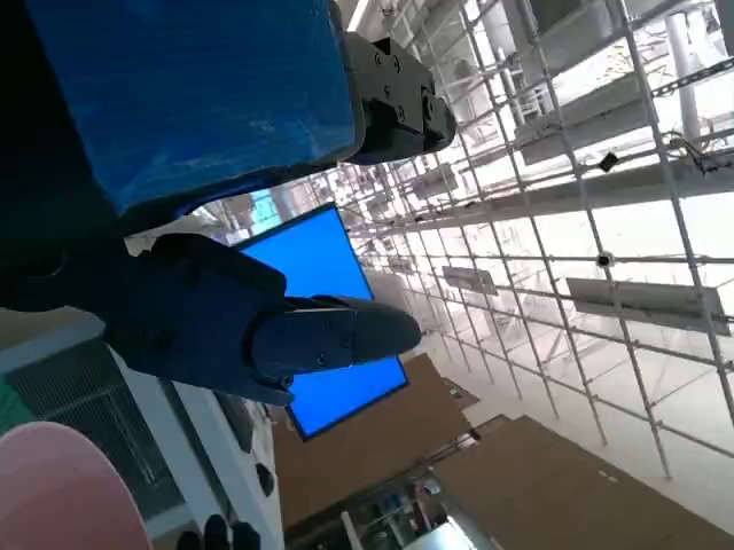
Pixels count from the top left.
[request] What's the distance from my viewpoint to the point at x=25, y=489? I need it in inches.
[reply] 10.9 inches.
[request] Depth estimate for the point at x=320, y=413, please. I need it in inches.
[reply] 47.8 inches.
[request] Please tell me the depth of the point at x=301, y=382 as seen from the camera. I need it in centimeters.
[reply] 119.5 centimeters.
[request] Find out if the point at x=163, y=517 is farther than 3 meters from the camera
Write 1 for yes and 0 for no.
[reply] 0
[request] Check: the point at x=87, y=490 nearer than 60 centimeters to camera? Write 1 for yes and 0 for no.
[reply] 1
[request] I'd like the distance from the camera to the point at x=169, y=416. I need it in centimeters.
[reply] 93.4 centimeters.
